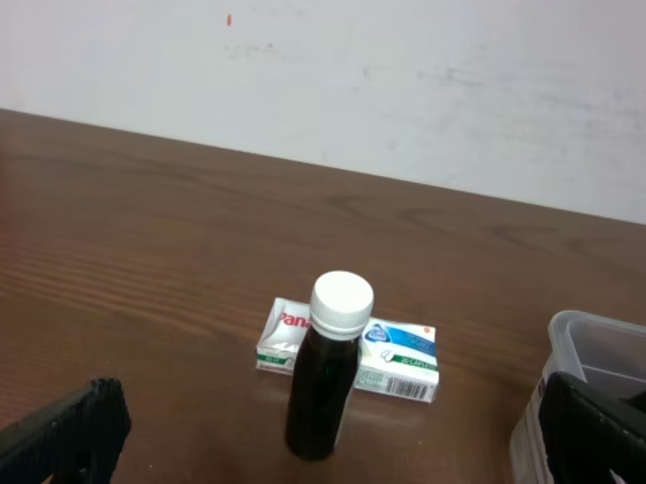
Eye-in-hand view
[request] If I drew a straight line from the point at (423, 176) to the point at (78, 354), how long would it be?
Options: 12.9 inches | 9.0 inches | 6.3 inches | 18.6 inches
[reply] 18.6 inches
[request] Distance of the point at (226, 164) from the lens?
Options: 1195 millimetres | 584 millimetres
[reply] 584 millimetres
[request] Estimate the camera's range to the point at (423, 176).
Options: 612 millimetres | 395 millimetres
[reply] 612 millimetres
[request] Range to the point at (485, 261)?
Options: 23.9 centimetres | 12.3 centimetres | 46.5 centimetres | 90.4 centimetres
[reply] 46.5 centimetres
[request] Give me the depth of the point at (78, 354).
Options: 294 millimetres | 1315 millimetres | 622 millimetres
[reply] 294 millimetres
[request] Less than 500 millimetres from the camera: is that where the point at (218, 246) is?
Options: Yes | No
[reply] Yes
